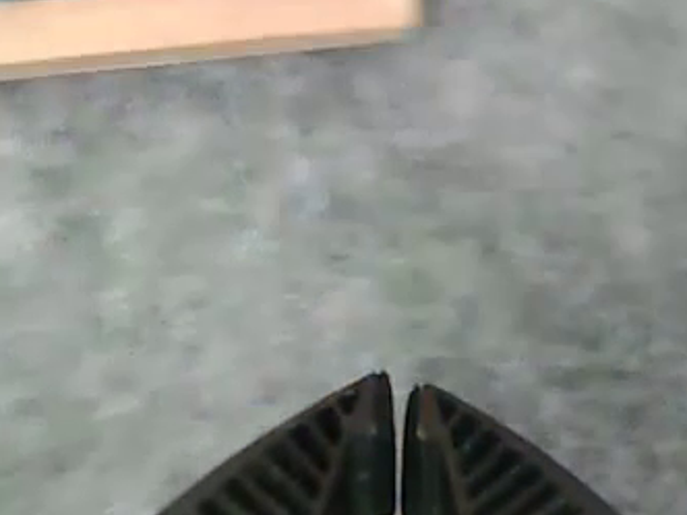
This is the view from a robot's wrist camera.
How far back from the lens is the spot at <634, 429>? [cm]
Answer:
15.8cm.
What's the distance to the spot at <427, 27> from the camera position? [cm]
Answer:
Estimated at 16.1cm.
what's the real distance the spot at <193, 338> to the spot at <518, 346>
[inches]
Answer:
Estimated: 2.1in.
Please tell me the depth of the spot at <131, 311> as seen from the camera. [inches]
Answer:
6.2in.
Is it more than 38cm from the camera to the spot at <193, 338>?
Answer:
nope
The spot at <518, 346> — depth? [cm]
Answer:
15.9cm or so.
